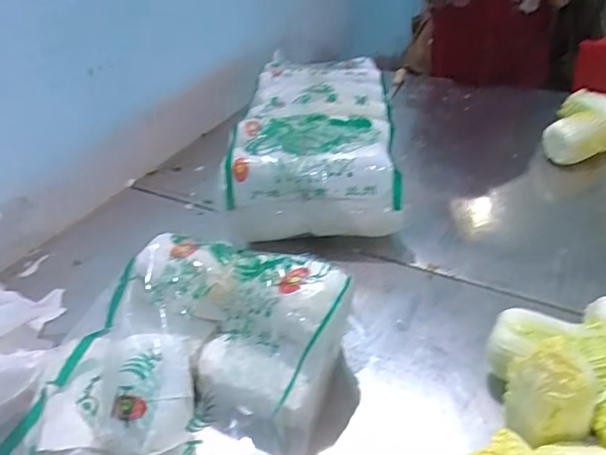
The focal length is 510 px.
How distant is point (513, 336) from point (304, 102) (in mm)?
596

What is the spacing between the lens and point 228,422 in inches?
22.93

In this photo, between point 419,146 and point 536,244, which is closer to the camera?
point 536,244

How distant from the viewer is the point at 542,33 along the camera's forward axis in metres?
1.302

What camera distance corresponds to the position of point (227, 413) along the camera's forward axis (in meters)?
0.594

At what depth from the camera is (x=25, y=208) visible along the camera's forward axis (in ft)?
3.370

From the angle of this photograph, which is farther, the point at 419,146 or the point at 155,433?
the point at 419,146

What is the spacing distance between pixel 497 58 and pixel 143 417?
47.88 inches

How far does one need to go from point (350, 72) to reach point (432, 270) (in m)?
0.477

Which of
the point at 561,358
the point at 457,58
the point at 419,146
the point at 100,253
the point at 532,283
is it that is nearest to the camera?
the point at 561,358

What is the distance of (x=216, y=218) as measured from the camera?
3.569 feet

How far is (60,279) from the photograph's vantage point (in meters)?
1.003

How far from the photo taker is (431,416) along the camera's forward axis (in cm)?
67.9

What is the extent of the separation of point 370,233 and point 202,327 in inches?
14.31

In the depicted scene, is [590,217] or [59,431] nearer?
[59,431]

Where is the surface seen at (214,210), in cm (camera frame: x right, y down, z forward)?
(-19.8, -3.8, 112.9)

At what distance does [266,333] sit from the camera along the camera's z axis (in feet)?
2.013

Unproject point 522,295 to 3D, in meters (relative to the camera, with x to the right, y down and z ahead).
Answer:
(0.354, 0.110, 0.817)

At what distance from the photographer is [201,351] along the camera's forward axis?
701 millimetres

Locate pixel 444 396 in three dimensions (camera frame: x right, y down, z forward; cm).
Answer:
(19.3, 23.0, 69.4)

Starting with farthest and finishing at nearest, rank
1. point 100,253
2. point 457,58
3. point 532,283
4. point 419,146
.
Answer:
1. point 457,58
2. point 419,146
3. point 100,253
4. point 532,283

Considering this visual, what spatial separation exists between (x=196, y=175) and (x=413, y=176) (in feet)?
1.779

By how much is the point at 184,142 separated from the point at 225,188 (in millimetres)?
570
